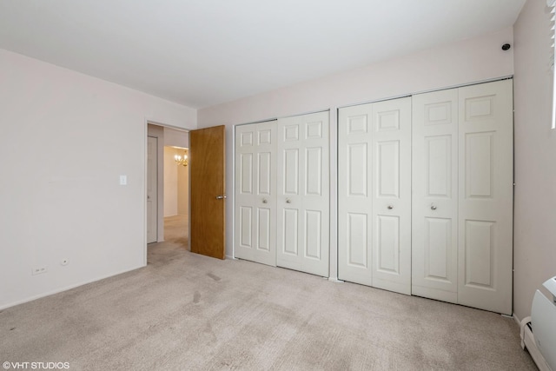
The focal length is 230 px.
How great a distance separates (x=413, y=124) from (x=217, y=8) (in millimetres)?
2072

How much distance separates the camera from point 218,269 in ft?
10.5

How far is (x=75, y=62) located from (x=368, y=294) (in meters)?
4.03

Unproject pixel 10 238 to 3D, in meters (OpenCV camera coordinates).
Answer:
(-2.63, 0.52, 2.28)

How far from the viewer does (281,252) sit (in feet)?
10.7

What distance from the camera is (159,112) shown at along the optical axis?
3590 mm

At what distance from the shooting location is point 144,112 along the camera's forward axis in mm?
3398

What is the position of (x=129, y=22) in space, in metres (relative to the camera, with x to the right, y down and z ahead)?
(-1.20, -1.32, 1.88)

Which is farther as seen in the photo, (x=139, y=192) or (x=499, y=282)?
(x=139, y=192)

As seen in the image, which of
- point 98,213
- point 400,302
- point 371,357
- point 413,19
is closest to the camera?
point 371,357

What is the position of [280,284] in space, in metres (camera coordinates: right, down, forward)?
(0.03, 1.17, 2.74)

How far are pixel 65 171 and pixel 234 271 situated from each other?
231cm

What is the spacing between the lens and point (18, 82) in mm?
2320

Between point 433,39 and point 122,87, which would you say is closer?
point 433,39

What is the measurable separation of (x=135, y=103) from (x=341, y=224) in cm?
326

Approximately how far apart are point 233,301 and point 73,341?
1.23 m

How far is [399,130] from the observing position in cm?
246

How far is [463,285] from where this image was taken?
7.20 ft

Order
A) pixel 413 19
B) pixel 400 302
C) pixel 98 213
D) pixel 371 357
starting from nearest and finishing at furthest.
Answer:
pixel 371 357, pixel 413 19, pixel 400 302, pixel 98 213

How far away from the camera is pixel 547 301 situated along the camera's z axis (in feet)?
3.90

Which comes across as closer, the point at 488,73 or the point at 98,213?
the point at 488,73

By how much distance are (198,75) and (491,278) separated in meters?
3.68

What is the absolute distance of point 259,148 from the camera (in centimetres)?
345
